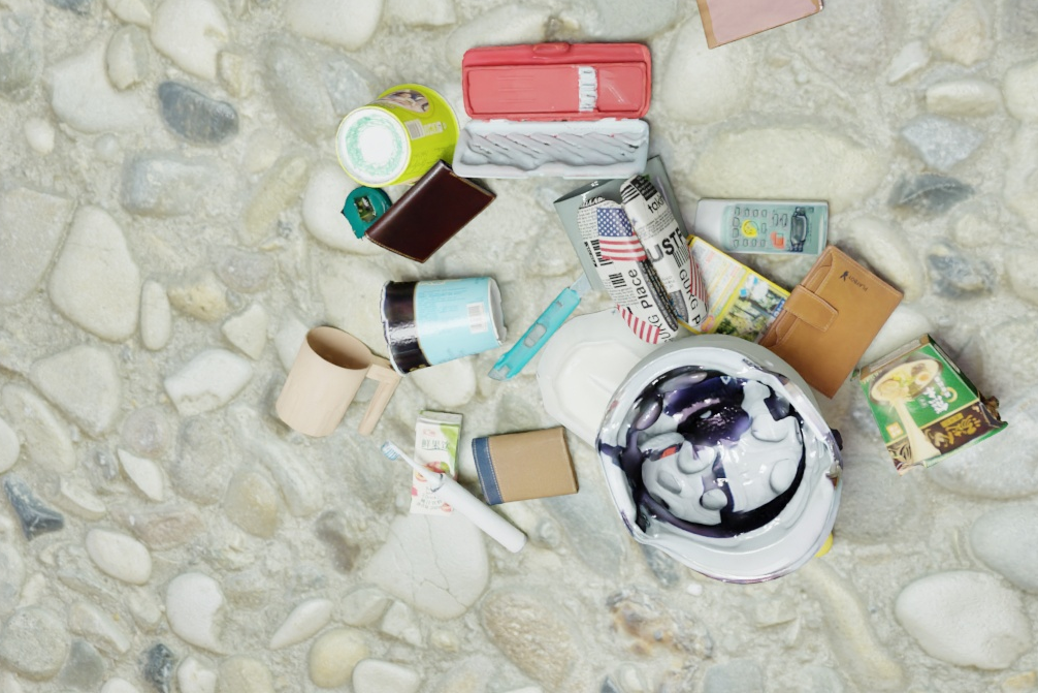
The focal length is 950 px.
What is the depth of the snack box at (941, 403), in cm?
95.9
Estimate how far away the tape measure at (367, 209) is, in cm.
107.5
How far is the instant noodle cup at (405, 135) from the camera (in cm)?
99.4
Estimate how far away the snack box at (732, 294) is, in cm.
98.9
